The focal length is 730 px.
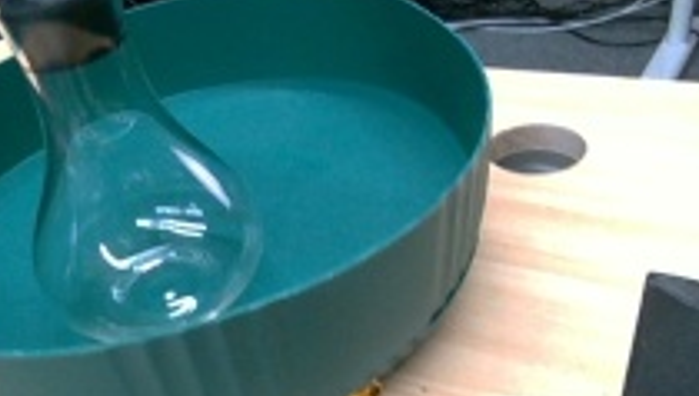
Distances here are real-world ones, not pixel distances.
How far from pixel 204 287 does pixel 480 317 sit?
0.12m

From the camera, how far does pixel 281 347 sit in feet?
0.69

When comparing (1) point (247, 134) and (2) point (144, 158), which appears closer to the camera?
(2) point (144, 158)

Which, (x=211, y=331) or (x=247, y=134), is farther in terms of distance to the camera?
(x=247, y=134)

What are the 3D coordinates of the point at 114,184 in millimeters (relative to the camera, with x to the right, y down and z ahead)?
(-80, -5, 238)

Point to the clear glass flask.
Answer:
(121, 164)

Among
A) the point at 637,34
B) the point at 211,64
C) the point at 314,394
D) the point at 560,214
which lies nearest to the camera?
the point at 314,394

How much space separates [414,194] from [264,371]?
5.18 inches

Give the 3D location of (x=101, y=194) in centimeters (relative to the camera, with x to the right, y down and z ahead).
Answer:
(-8.4, -0.1, 23.7)

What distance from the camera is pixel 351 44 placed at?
39.8 centimetres

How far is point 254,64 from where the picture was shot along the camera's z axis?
0.44 m

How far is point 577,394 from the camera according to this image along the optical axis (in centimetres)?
27.2

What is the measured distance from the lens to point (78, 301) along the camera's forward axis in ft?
0.81

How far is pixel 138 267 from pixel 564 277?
7.14 inches

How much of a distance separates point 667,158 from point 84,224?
0.936 ft

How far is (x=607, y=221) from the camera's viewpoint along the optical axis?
0.35 m

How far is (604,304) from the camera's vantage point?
1.006 ft

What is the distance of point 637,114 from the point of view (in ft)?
1.38
